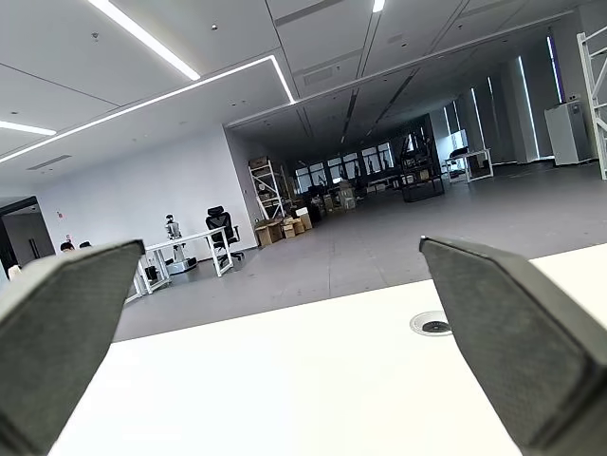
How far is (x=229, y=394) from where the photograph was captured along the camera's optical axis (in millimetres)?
364

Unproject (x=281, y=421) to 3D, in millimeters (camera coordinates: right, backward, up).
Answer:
(-20, -293, -185)

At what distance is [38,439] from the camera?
59 mm

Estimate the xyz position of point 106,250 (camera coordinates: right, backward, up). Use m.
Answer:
(-0.054, -0.080, -0.003)

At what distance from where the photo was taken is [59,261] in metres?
0.07

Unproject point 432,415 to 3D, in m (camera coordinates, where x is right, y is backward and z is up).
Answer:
(0.114, -0.250, -0.153)

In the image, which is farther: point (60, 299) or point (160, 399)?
point (160, 399)

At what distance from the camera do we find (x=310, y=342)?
443 millimetres

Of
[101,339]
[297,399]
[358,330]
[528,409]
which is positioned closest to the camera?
[528,409]

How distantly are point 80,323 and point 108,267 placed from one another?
0.02 m

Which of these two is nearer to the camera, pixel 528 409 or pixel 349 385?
pixel 528 409

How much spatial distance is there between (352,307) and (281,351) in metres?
0.17

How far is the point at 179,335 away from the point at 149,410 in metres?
0.28

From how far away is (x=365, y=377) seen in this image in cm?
32.5

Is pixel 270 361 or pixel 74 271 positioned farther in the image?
pixel 270 361

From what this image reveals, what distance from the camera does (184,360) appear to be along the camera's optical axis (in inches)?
19.82

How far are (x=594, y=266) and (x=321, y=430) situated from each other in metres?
0.48

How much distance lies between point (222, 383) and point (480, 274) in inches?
16.07

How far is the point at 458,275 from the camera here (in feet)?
0.25

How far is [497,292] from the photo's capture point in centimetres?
6.2

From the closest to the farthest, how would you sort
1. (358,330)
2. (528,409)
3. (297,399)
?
(528,409) < (297,399) < (358,330)

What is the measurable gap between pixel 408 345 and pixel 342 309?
0.610ft

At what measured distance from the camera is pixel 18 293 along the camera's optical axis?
0.06 meters
